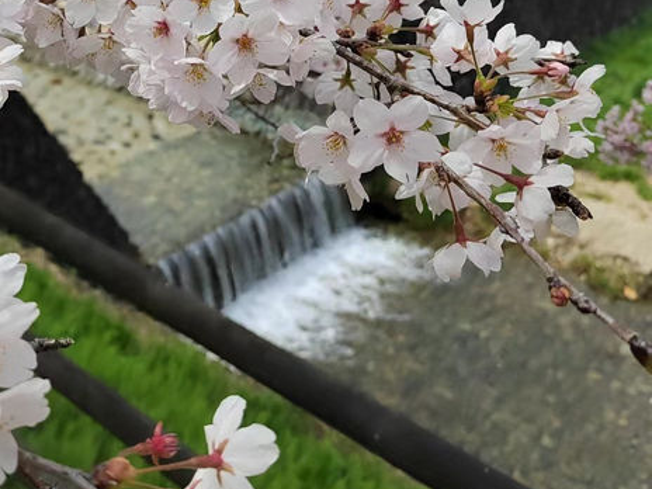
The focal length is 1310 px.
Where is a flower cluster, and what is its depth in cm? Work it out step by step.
Pixel: (207, 478)
Opposite edges: (99, 488), (277, 453)
Span in pixels = √((277 - 99)² + (488 - 453)²) = 181 px
Actual span ≈ 7.9 cm
Depth = focal length · actual span / span in pixels = 1310 · 7.9 / 181 = 57.2 cm
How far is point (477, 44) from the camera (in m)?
0.631
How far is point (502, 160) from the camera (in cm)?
61.5
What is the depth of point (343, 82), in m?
0.648
